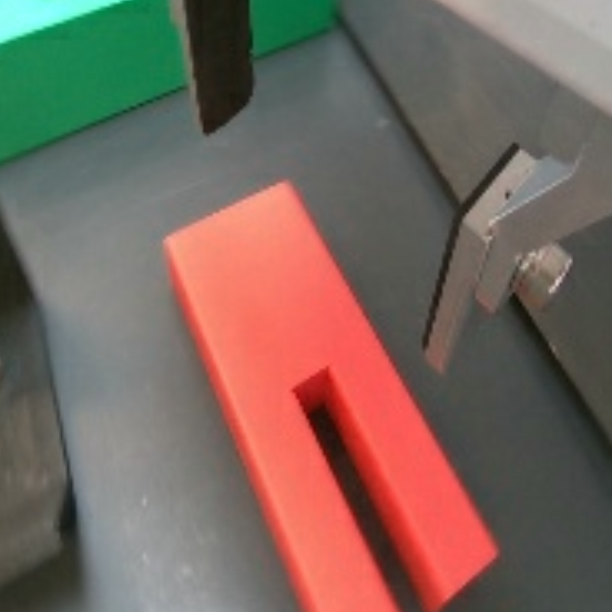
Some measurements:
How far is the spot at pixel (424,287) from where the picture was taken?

It's 10.0 inches away.

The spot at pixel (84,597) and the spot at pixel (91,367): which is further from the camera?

My answer is the spot at pixel (91,367).

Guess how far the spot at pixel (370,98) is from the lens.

Depth: 12.5 inches.

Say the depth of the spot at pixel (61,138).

Roughly 11.2 inches from the viewpoint.

